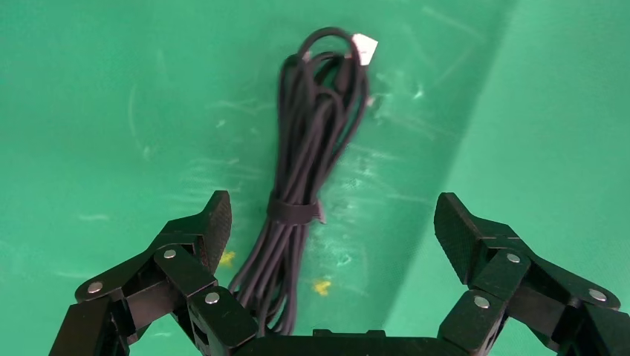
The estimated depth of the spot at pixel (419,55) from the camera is 17.4cm.
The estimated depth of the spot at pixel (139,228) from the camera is 19.6cm.
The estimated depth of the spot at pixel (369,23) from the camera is 17.2cm.
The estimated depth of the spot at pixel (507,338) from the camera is 20.9cm.
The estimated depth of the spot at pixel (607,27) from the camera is 17.1cm.
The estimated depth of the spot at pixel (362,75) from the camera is 17.2cm.
